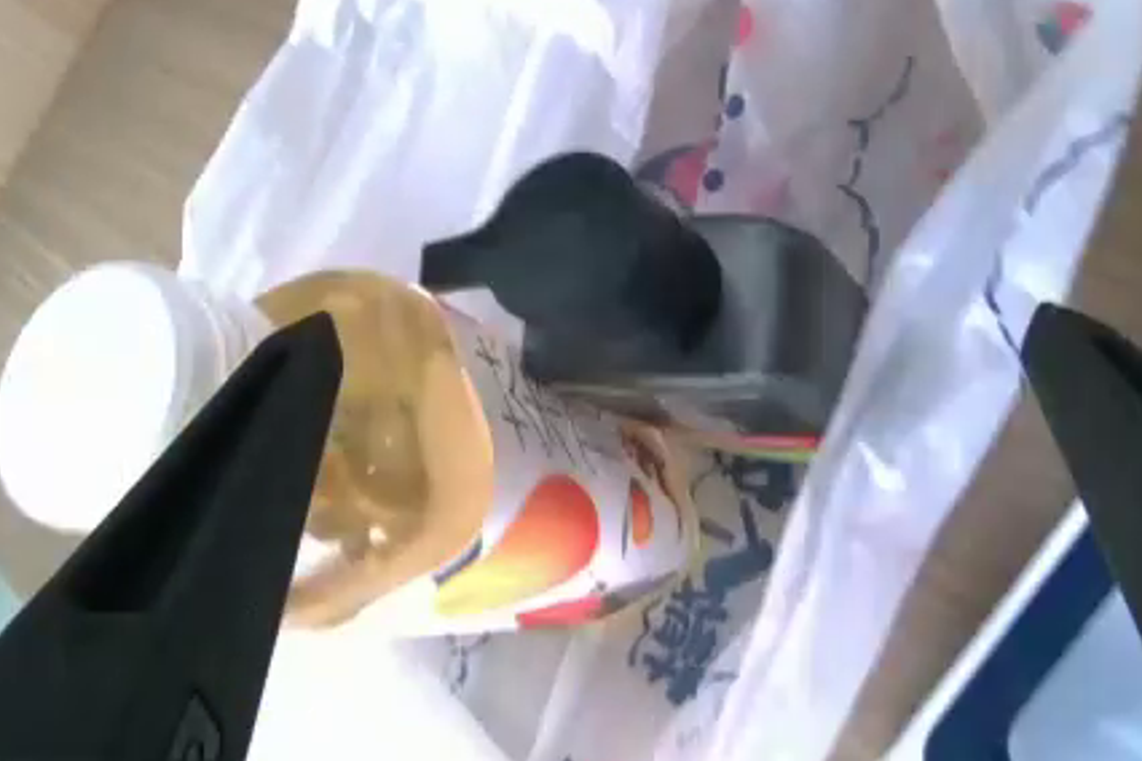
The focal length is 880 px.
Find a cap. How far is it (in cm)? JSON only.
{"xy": [132, 344], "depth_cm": 12.7}
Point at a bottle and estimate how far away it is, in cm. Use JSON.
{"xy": [499, 510], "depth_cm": 16.7}
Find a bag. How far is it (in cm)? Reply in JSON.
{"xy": [853, 68], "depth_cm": 25.3}
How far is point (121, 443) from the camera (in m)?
0.124
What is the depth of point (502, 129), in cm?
28.7
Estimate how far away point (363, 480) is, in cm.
15.0
